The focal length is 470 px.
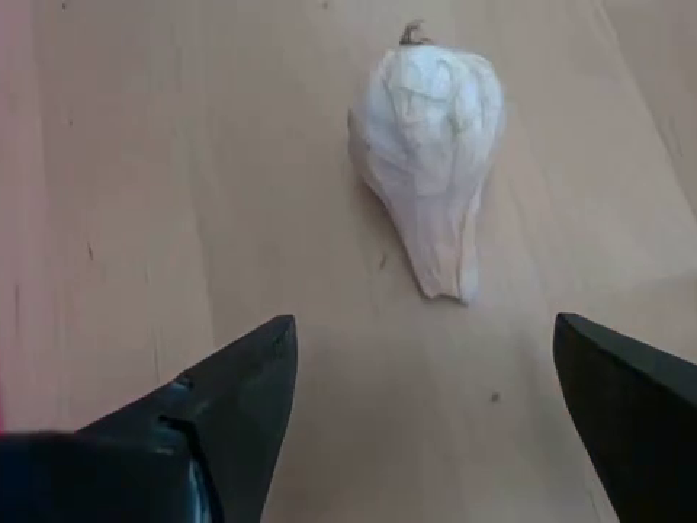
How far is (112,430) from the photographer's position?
0.06 metres

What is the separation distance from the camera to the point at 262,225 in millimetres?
144

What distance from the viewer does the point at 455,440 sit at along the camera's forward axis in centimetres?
12.3

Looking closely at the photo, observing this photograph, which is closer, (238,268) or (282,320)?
(282,320)

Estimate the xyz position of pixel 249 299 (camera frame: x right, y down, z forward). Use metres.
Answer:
(-0.029, 0.011, 0.139)

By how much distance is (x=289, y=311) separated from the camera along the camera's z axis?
137 mm

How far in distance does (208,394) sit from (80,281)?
98 mm

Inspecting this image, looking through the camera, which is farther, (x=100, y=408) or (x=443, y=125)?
(x=100, y=408)

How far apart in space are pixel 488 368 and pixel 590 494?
0.04m

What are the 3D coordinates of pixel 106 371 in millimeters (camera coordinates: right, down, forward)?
(-69, 32, 139)

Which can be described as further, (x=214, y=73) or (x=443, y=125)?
(x=214, y=73)

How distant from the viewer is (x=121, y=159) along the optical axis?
0.15 metres

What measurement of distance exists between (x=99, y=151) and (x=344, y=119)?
0.08 m

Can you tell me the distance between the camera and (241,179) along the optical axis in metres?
0.15

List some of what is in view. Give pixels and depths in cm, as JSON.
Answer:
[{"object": "bulb", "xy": [429, 138], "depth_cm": 10.7}]

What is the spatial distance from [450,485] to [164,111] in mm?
142

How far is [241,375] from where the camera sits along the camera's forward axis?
0.08 meters

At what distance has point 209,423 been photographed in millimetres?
67
